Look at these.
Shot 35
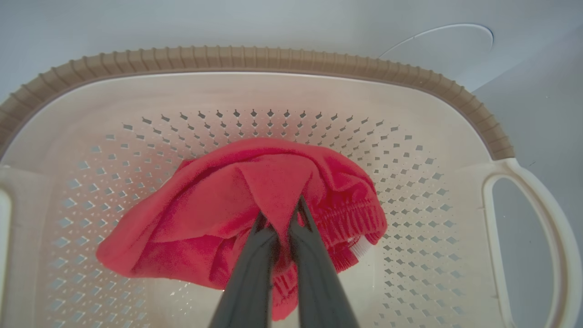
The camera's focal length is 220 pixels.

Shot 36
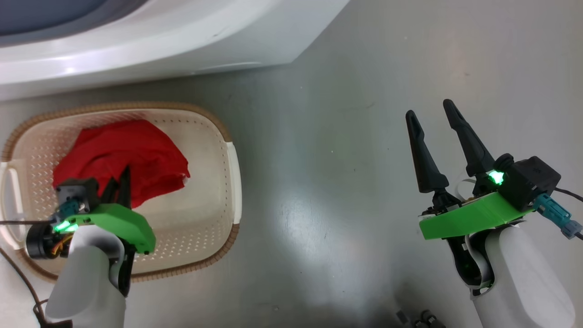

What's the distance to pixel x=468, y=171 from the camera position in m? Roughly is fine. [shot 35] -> 0.15 m
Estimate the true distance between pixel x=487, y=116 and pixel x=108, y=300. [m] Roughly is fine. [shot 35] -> 0.31 m
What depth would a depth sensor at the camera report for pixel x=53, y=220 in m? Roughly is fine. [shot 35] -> 0.14 m
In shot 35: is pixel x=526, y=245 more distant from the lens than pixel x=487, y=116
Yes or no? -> yes
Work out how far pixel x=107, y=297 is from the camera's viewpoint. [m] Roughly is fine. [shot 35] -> 0.17 m
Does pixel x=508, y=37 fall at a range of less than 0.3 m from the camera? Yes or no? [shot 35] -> yes
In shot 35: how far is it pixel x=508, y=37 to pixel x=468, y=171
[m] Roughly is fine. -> 0.13 m
